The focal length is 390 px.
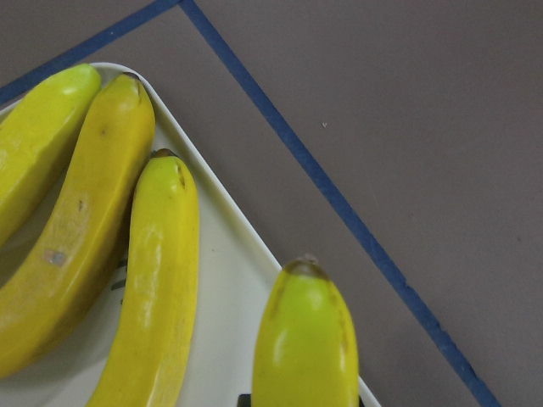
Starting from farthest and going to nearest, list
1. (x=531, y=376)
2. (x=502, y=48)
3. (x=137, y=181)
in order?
(x=502, y=48)
(x=531, y=376)
(x=137, y=181)

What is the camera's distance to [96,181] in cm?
19.9

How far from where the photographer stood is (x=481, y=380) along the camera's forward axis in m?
0.232

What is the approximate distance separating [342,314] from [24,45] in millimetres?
252

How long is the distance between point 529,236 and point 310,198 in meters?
0.144

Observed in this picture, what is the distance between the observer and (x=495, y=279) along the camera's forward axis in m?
0.245

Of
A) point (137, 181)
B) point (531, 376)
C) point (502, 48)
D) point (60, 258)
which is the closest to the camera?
point (60, 258)

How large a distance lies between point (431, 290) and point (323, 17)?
193mm

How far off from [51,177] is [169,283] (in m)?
0.093

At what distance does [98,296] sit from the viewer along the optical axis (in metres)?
0.219

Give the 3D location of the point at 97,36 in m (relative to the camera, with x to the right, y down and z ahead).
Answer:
(-0.112, -0.109, 0.253)

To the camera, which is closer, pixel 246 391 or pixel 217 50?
pixel 246 391

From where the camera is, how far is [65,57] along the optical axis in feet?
0.816

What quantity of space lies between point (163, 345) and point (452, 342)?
16.7 cm

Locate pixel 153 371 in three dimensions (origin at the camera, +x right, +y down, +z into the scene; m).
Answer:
(-0.054, 0.076, 0.180)

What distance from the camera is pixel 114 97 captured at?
21.1 centimetres

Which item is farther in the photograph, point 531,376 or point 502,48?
point 502,48

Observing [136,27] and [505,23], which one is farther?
[505,23]

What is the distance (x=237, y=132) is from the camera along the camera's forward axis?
0.816 ft

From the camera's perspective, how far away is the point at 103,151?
20.2 cm

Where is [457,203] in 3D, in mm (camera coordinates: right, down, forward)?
(119, -2, 253)

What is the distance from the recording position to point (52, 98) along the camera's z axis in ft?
0.681

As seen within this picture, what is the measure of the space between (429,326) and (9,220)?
242 mm
